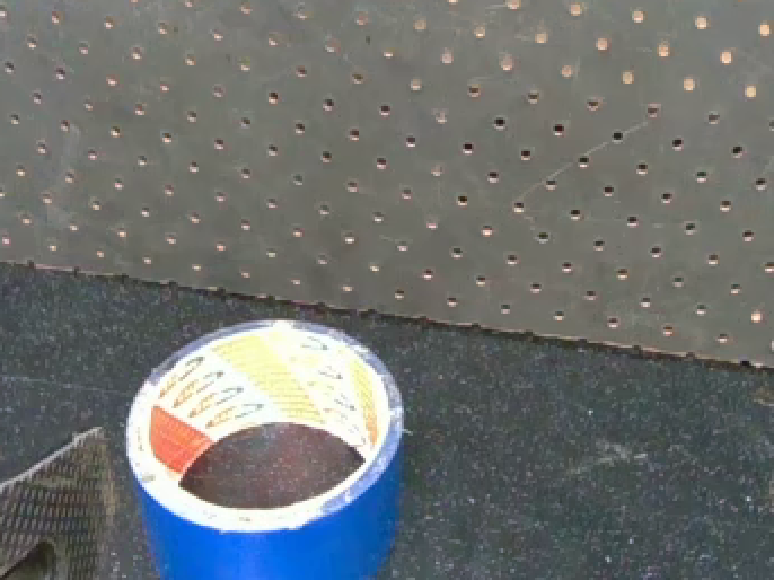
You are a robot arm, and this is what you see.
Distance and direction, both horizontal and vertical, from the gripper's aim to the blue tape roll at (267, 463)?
7 cm left, then 15 cm down.
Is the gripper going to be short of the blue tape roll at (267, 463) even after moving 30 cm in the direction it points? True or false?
False.
